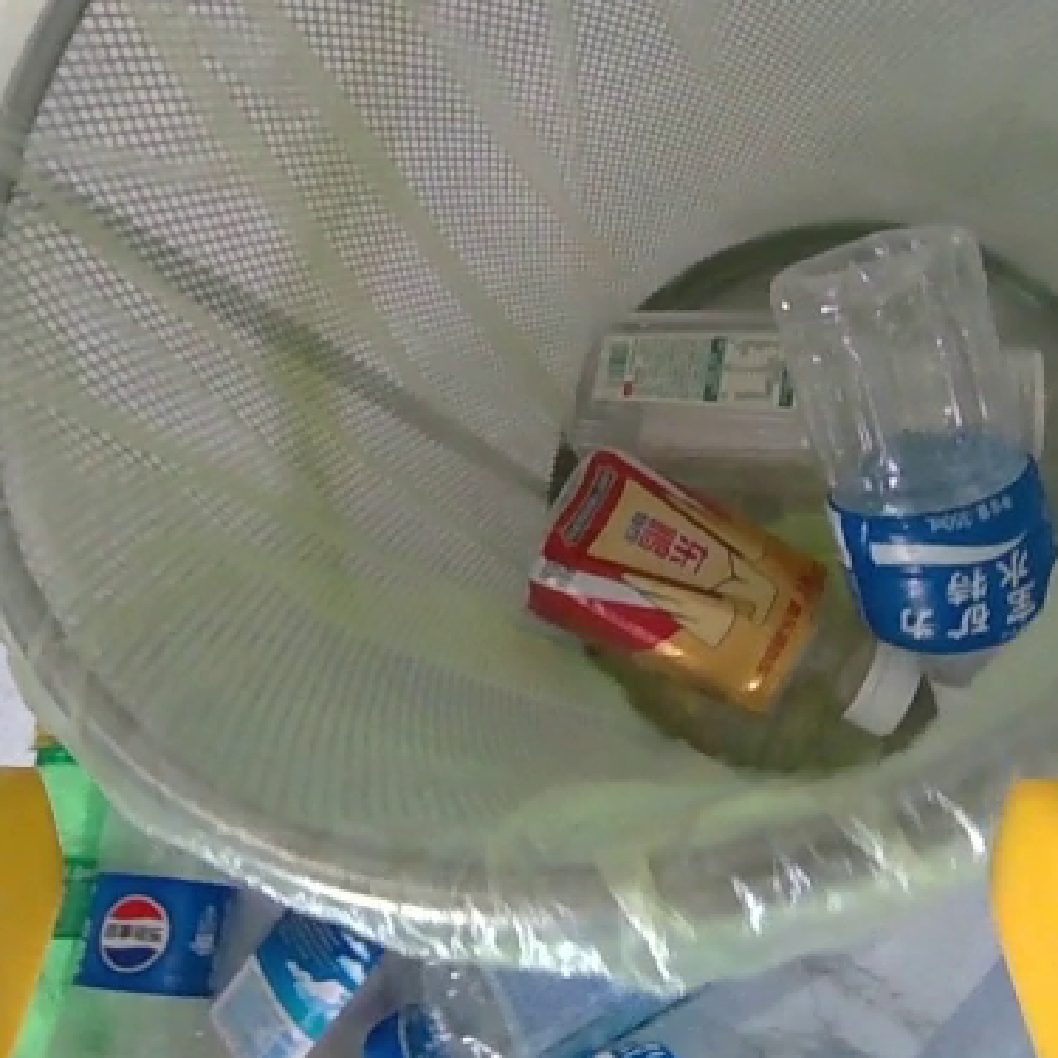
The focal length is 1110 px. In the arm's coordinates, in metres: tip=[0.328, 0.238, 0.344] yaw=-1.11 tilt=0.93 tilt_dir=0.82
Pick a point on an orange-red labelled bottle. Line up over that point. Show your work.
Orange-red labelled bottle: pixel (675, 579)
Where the gripper would land: (693, 853)
Error right in the image ≈ -0.065 m
Error up in the image ≈ 0.091 m
Image right, in the arm's axes = (cos(yaw), sin(yaw)) = (cos(-1.11), sin(-1.11)) = (0.445, -0.896)
Image up, in the arm's axes = (-sin(yaw), cos(yaw)) = (0.896, 0.445)
Move = error right × image right + error up × image up = -0.065 × (0.445, -0.896) + 0.091 × (0.896, 0.445) = (0.053, 0.099) m
Target = tip + move = (0.328, 0.238) + (0.053, 0.099) = (0.381, 0.337) m
Distance to move = √(0.053² + 0.099²) = 0.112 m
Lined up before the move (within 0.02 m)? 0.112 ≥ 0.02, so no
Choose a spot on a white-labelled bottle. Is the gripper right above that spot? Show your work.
White-labelled bottle: pixel (689, 376)
Where the gripper would land: (693, 853)
Error right in the image ≈ -0.058 m
Error up in the image ≈ 0.165 m
Image right, in the arm's axes = (cos(yaw), sin(yaw)) = (cos(-1.11), sin(-1.11)) = (0.445, -0.896)
Image up, in the arm's axes = (-sin(yaw), cos(yaw)) = (0.896, 0.445)
Move = error right × image right + error up × image up = -0.058 × (0.445, -0.896) + 0.165 × (0.896, 0.445) = (0.122, 0.125) m
Target = tip + move = (0.328, 0.238) + (0.122, 0.125) = (0.450, 0.363) m
Distance to move = √(0.122² + 0.125²) = 0.175 m
Lined up (within 0.02 m)? 0.175 ≥ 0.02, so no
